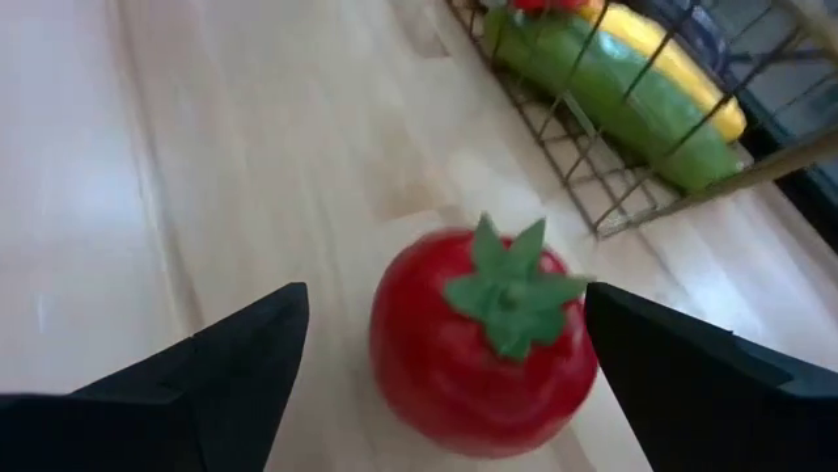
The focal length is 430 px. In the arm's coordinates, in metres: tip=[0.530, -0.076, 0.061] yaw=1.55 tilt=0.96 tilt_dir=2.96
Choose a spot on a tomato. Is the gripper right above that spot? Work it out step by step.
Tomato: at (483, 342)
Where the gripper would land: (457, 305)
Gap right in the picture ≈ 0.006 m
Gap up in the picture ≈ -0.010 m
Picture right, in the arm's axes = (cos(yaw), sin(yaw)) = (cos(1.55), sin(1.55)) = (0.021, 1.000)
Picture up, in the arm's axes = (-sin(yaw), cos(yaw)) = (-1.000, 0.021)
Move = gap right × picture right + gap up × picture up = 0.006 × (0.021, 1.000) + (-0.010) × (-1.000, 0.021) = (0.010, 0.006) m
Goal = tip + move = (0.530, -0.076) + (0.010, 0.006) = (0.540, -0.070) m
Length of the move = √(0.010² + 0.006²) = 0.012 m
Lined up (within 0.02 m)? 0.012 < 0.02, so yes
